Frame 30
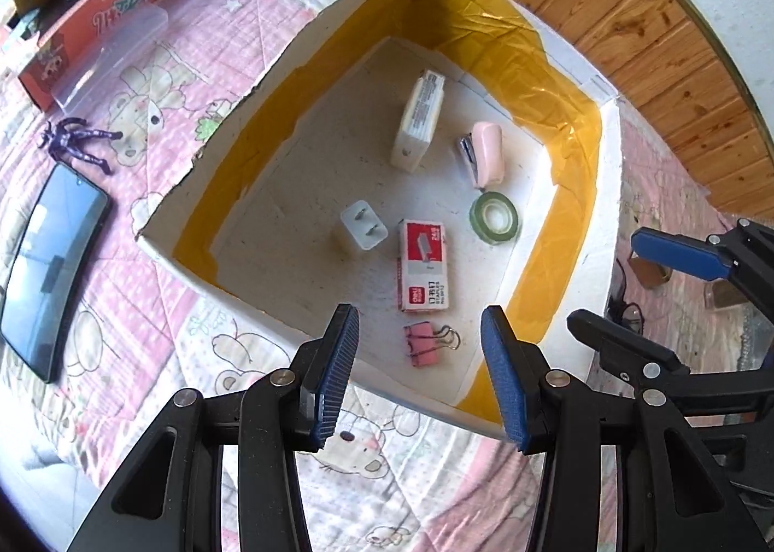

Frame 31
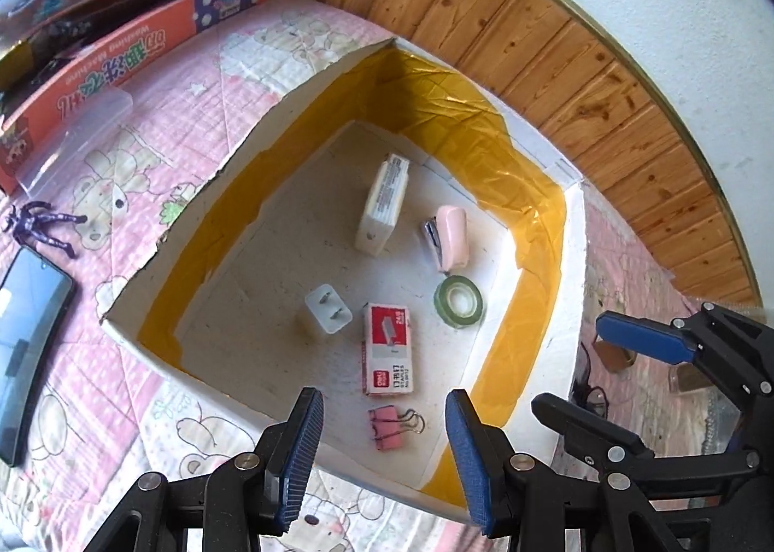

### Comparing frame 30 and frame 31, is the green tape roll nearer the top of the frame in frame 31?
no

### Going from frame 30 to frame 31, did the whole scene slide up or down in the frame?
down

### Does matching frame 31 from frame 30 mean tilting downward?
no

